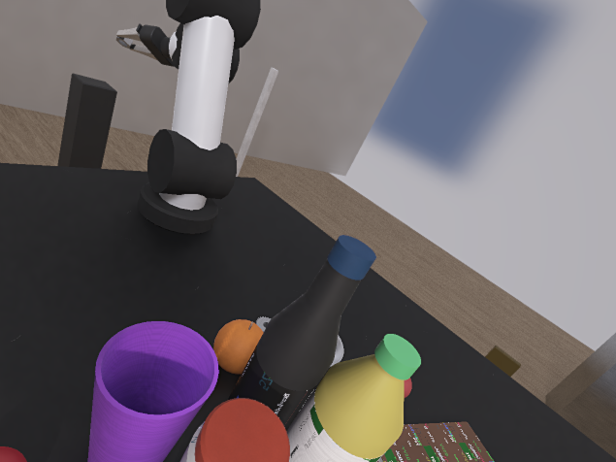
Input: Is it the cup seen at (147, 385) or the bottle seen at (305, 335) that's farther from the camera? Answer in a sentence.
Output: The cup is more distant.
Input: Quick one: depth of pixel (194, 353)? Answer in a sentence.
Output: It's 26.7 centimetres away.
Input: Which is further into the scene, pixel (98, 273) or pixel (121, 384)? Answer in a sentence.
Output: It would be pixel (98, 273).
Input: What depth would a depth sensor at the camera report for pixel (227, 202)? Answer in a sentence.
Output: Pixel (227, 202) sits about 76.0 centimetres away.
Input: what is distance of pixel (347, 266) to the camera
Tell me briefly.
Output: 22.4 centimetres, roughly.
